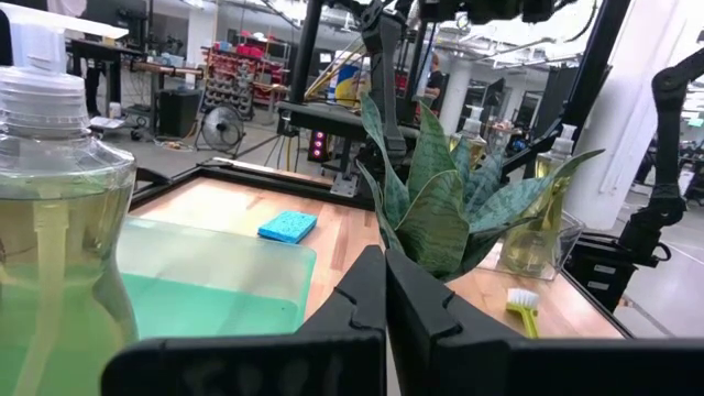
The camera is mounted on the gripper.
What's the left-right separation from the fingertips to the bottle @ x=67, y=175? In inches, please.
5.1 in left
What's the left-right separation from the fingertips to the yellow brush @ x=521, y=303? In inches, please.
8.1 in right
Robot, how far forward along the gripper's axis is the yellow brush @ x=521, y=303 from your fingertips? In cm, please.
~29.1 cm
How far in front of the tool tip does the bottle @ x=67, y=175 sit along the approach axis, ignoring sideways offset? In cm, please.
~4.4 cm
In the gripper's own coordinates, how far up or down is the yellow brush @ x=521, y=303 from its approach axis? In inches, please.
8.9 in down
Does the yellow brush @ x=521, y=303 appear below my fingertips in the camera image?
yes
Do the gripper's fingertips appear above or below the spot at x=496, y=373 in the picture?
above
